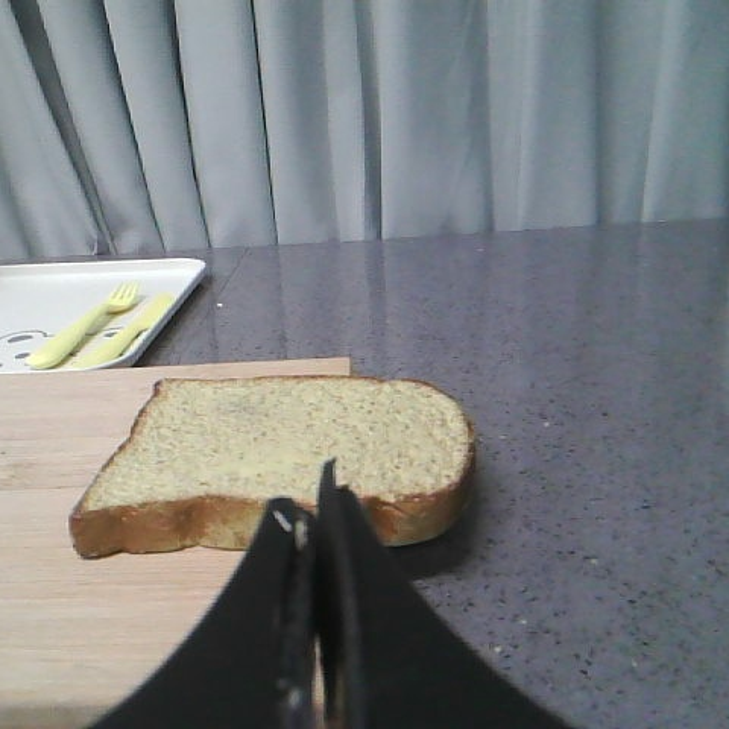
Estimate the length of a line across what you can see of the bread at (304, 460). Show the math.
Physical size ≈ 14.1 cm
Edge pixels: (101, 469), (474, 454)
Size in the image = √((474 − 101)² + (469 − 454)²) = 373 px
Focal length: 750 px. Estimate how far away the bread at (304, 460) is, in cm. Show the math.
Depth = focal length × physical size / size in the image = 750 × 14.1 / 373 = 28.4 cm
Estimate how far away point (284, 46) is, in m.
0.694
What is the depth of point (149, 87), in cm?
71.7
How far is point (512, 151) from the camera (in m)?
0.704
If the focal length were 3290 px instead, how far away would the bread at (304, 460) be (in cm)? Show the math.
Depth = focal length × physical size / size in the image = 3290 × 14.1 / 373 = 124.4 cm
